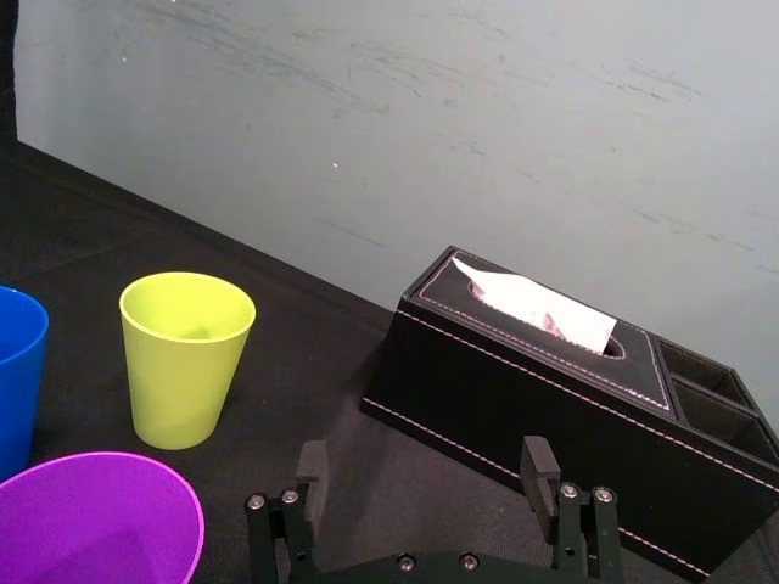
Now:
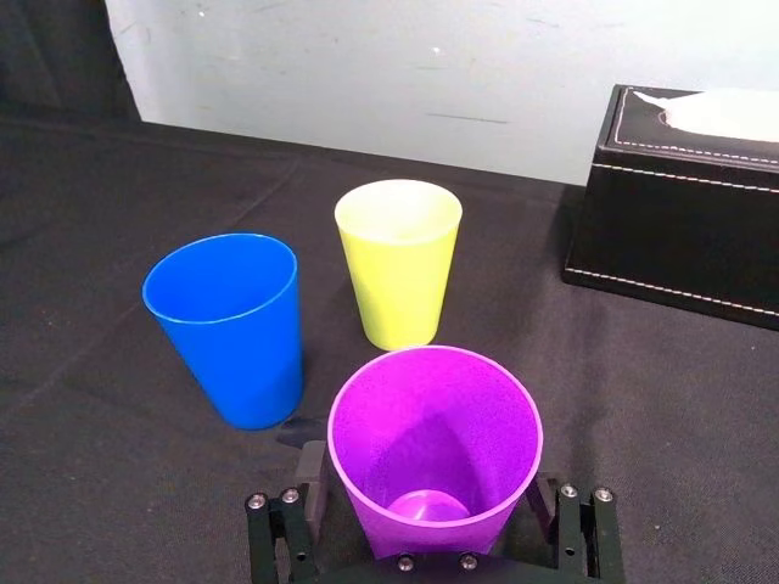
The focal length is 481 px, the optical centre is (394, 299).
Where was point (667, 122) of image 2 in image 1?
[473, 291]
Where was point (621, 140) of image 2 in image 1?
[425, 296]
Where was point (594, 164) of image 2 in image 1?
[397, 311]
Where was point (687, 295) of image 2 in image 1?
[460, 447]
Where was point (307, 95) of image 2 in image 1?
[206, 165]
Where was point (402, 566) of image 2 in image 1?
on the gripper
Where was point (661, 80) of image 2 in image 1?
[512, 250]
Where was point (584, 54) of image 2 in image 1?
[456, 209]
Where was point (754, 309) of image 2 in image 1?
[511, 473]
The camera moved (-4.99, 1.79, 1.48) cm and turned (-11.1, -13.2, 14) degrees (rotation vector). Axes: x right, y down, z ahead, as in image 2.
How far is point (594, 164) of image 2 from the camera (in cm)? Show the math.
In image 1: (397, 311)
Lens distortion: small
Corrected for the turn = (397, 311) rotated by (11.1, 13.2, -14) degrees = (501, 201)
Parallax in x = 501 - 594 = -93 px
Pixels from centre = 501 - 394 = 107 px
Depth = (focal length * move right - pixels from centre * move ahead) / parallax = (481 * (-4.99) - 107 * 1.48) / (-93) = (-2400.19 - 158.36) / (-93) = -2558.55 / (-93) = 27.5 cm
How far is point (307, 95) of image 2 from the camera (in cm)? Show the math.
In image 1: (206, 165)
Lens distortion: small
Corrected for the turn = (206, 165) rotated by (11.1, 13.2, -14) degrees = (279, 109)
Parallax in x = 279 - 307 = -28 px
Pixels from centre = 279 - 394 = -115 px
Depth = (focal length * move right - pixels from centre * move ahead) / parallax = (481 * (-4.99) - (-115) * 1.48) / (-28) = (-2400.19 - (-170.2)) / (-28) = -2229.99 / (-28) = 79.6 cm
